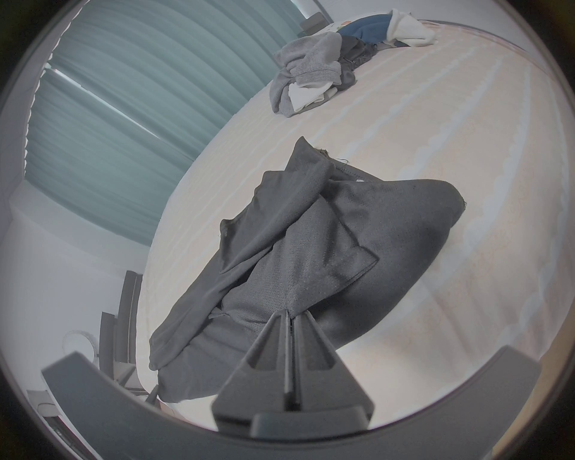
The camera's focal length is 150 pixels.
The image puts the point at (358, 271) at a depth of 100 mm.
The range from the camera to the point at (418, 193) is 94 mm.
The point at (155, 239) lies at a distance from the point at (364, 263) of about 1220 mm.
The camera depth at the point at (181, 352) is 200 mm.
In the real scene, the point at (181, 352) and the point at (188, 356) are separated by 34 mm, point to point.
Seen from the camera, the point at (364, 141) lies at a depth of 160 mm.
